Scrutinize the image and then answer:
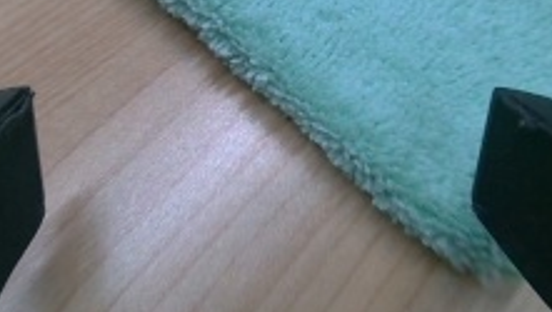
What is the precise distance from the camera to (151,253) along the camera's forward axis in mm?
114

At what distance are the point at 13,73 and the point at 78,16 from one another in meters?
0.022

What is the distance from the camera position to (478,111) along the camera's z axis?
0.412 ft

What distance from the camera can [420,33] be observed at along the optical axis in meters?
0.135

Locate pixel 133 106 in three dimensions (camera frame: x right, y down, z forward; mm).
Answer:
(-34, -12, 126)

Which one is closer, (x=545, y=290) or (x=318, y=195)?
(x=545, y=290)

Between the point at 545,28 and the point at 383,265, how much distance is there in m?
0.076

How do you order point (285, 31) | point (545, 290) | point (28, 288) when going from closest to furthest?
point (545, 290) → point (28, 288) → point (285, 31)

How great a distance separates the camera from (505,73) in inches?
5.24

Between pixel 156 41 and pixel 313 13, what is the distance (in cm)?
4.0

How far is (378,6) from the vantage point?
13.7cm

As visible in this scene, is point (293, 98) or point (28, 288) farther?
point (293, 98)

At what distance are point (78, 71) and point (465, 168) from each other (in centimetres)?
9.1

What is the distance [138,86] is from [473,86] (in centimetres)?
7.9

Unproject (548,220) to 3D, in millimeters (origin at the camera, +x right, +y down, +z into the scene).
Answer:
(41, 10, 86)

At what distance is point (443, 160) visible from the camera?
117 millimetres

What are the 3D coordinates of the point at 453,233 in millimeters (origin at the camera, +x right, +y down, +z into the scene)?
(38, 16, 121)

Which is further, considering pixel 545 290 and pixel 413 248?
pixel 413 248

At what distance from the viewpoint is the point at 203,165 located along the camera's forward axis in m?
0.123

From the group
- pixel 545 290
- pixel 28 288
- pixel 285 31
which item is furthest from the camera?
pixel 285 31

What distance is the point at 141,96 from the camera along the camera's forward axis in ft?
0.419

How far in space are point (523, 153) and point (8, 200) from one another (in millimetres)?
82

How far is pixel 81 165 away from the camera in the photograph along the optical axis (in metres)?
0.119
